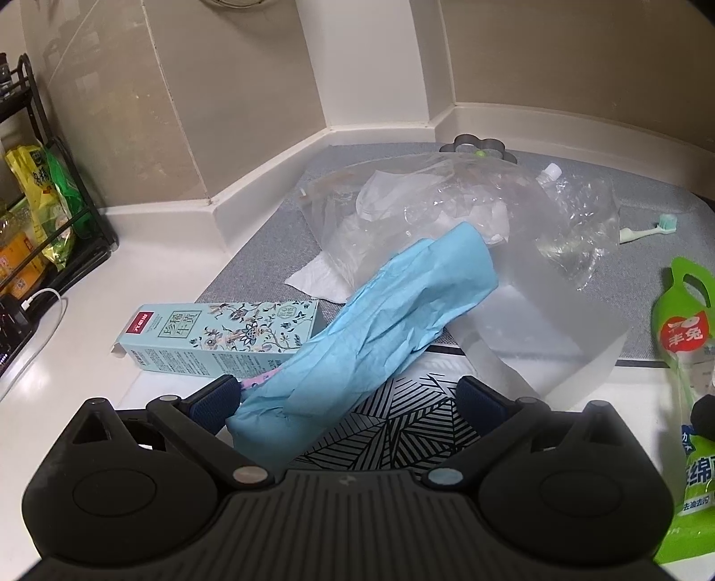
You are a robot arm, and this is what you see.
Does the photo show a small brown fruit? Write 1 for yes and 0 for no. 0
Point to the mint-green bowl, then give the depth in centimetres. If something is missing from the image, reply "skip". skip
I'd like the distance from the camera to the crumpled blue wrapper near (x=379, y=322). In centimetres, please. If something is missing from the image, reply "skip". 13
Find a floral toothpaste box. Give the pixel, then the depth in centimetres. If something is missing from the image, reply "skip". (x=214, y=334), 18 centimeters
